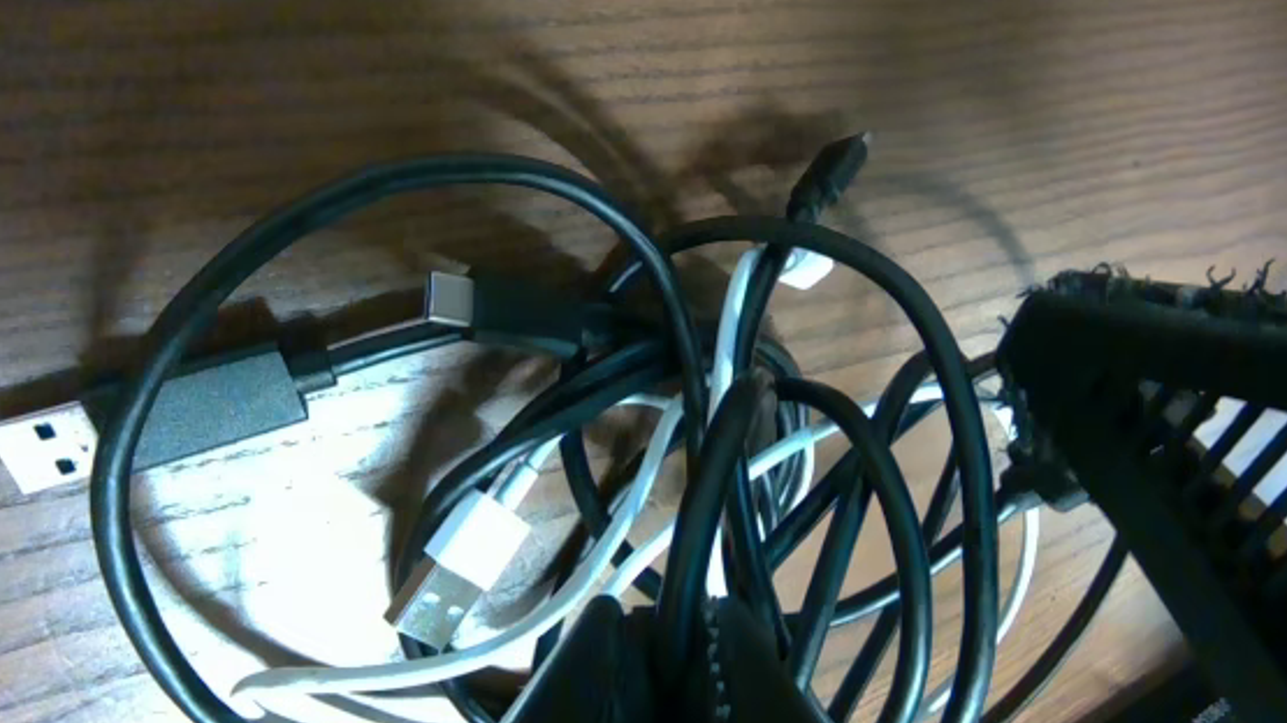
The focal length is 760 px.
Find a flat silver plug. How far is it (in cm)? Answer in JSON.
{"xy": [38, 446], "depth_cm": 10.8}
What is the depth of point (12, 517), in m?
0.112
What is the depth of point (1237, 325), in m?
0.100
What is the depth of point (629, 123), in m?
0.138
